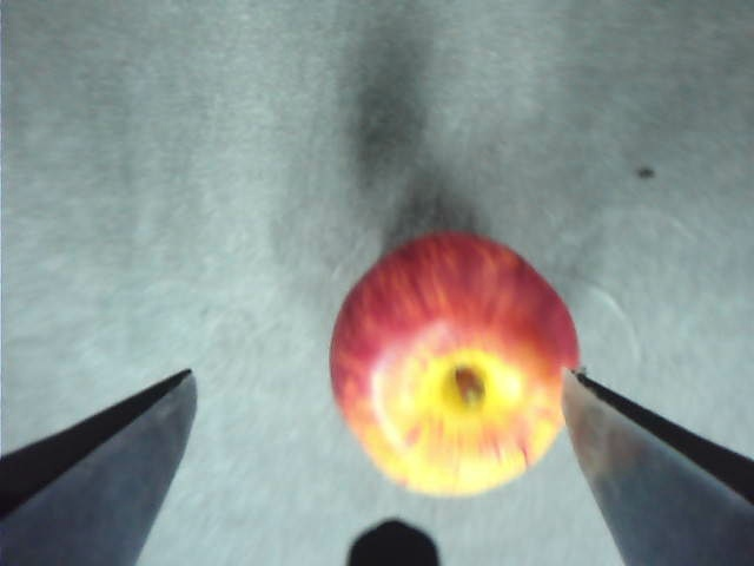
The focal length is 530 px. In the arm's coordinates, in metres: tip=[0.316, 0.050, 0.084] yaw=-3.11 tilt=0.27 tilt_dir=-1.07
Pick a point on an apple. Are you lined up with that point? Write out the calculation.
Apple: pixel (454, 359)
Where the gripper would land: (388, 375)
Gap right in the picture ≈ 0.017 m
Gap up in the picture ≈ 0.004 m
Picture right, in the arm's axes = (cos(yaw), sin(yaw)) = (cos(-3.11), sin(-3.11)) = (-1.000, -0.032)
Picture up, in the arm's axes = (-sin(yaw), cos(yaw)) = (0.032, -1.000)
Move = gap right · picture right + gap up · picture up = 0.017 · (-1.000, -0.032) + 0.004 · (0.032, -1.000) = (-0.017, -0.005) m
Goal = tip + move = (0.316, 0.050) + (-0.017, -0.005) = (0.299, 0.045) m
Length of the move = √((-0.017)² + (-0.005)²) = 0.018 m
Lined up (within 0.02 m)? 0.018 < 0.02, so yes
